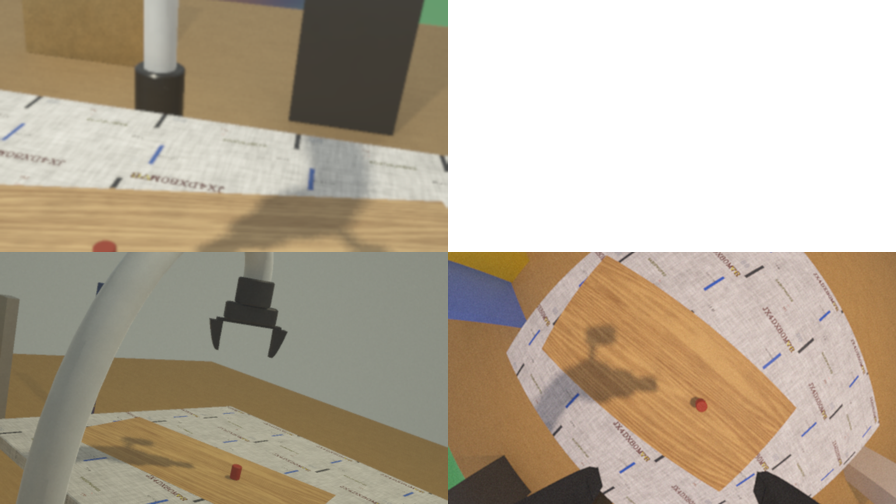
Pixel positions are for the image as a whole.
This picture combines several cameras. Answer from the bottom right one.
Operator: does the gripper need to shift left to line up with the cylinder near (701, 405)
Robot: no
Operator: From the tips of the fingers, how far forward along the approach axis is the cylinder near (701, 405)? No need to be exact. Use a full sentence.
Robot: Ignoring sideways offset, the cylinder near (701, 405) is ahead of the fingertips along the gripper's pointing direction by 24 cm.
